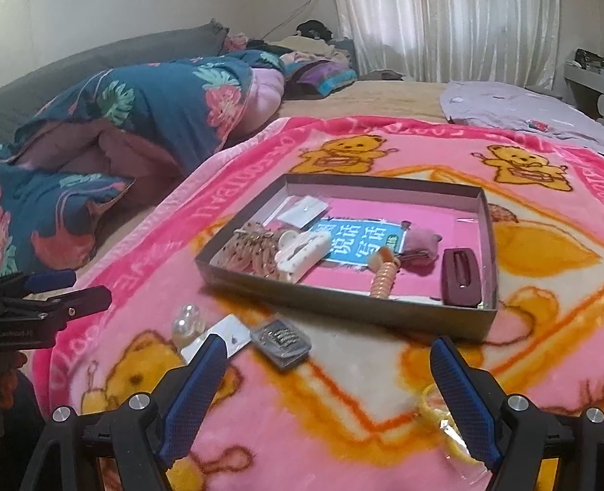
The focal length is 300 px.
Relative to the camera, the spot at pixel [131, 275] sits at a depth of 39.2 cm.
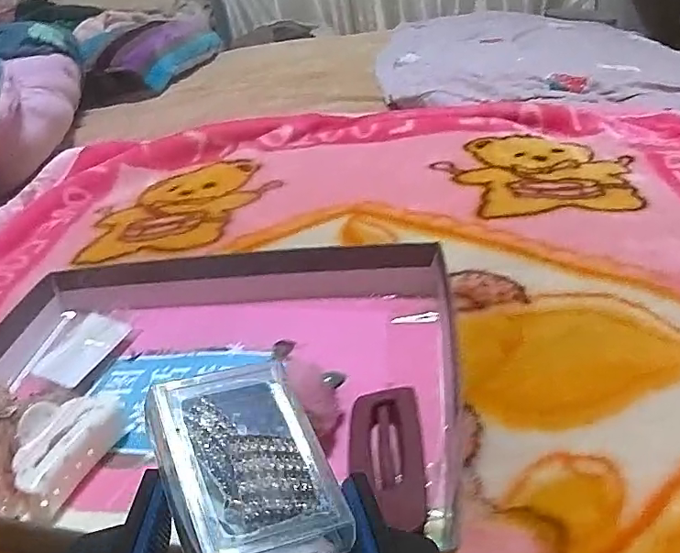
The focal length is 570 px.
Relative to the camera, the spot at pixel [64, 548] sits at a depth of 20.0 cm.
